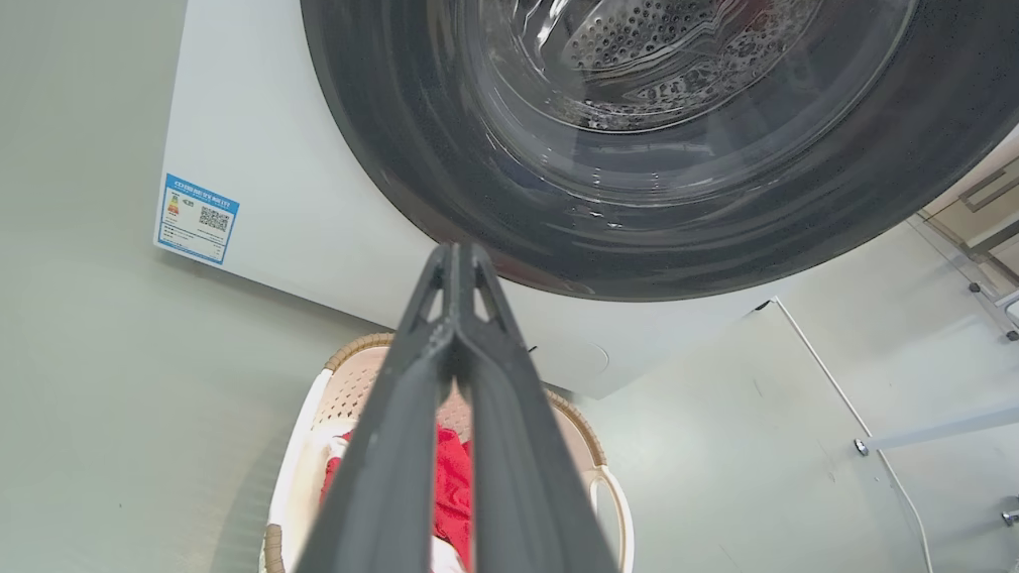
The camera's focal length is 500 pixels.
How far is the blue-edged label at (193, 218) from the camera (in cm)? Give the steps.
Physical span ≈ 7.5 cm
Endpoints: (162, 208), (231, 231)
Span in pixels = sqrt((231 - 162)^2 + (231 - 208)^2) = 73 px
Distance = focal length * physical span / span in pixels = 500 * 7.5 / 73 = 51.4 cm
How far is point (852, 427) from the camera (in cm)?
112.6
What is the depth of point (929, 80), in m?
0.32
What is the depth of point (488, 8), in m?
0.35
